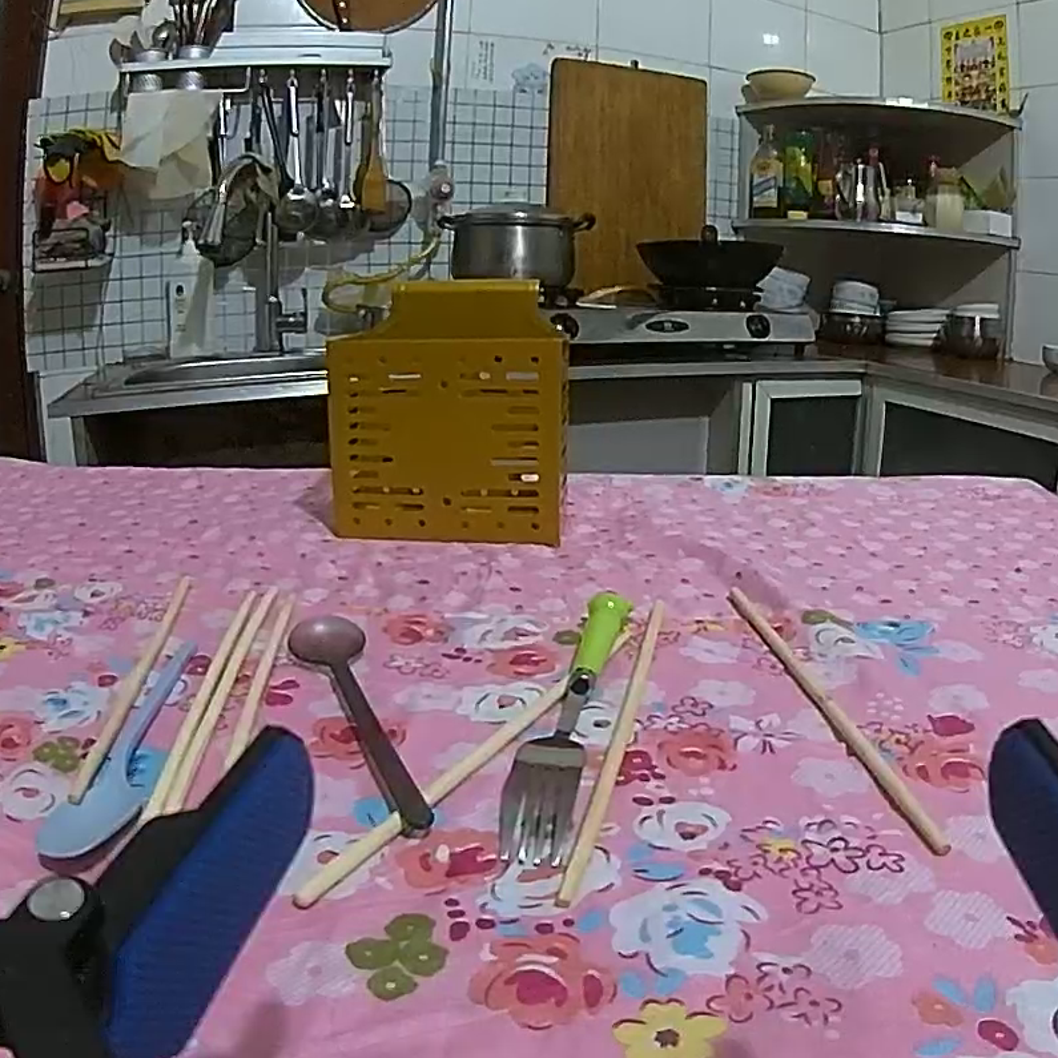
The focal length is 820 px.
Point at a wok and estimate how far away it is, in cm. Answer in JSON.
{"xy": [712, 262], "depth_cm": 165.1}
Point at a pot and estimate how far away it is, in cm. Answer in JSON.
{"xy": [513, 246], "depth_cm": 148.1}
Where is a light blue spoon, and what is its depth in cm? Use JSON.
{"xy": [107, 799], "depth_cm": 22.1}
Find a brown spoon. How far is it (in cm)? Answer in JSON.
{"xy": [366, 712], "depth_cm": 29.0}
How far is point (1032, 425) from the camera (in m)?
1.314
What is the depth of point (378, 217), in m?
1.631
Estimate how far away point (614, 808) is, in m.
0.255
